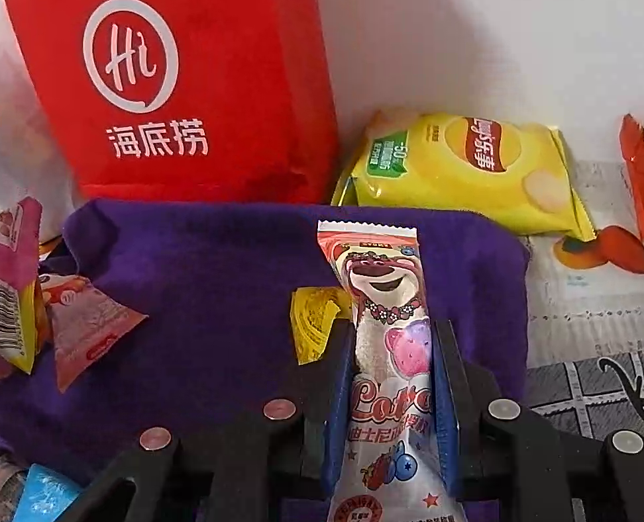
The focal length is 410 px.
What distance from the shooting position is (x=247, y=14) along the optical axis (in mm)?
186

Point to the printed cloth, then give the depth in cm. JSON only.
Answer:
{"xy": [635, 294], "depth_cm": 21.5}

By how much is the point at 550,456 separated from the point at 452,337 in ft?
0.158

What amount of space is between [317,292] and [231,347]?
2.55 inches

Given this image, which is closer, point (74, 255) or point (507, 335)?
point (507, 335)

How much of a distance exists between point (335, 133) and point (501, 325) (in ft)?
0.723

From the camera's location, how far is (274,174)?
0.265 m

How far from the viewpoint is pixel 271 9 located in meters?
0.182

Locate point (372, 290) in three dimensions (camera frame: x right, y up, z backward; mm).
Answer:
(15, -9, -125)

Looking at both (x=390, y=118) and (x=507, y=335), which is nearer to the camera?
(x=507, y=335)

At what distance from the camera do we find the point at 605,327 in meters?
0.203

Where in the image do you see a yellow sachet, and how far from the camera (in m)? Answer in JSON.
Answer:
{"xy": [313, 320], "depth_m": 0.210}

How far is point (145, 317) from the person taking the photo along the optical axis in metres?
0.260

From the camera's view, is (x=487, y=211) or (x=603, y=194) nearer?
(x=487, y=211)

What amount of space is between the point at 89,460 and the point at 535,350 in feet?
0.855

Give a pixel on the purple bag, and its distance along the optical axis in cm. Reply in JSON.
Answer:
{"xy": [225, 280], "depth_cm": 27.6}

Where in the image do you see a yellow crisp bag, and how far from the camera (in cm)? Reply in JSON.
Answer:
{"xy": [470, 175], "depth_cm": 26.4}

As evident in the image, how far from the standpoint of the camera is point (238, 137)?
249 mm

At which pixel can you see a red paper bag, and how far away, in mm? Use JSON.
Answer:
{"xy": [171, 41], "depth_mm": 207}

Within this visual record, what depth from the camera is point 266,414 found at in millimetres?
82

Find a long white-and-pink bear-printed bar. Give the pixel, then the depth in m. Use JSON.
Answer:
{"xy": [390, 394], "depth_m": 0.101}

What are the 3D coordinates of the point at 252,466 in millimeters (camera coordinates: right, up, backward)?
(-14, -37, -67)

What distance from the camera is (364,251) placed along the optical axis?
0.451ft
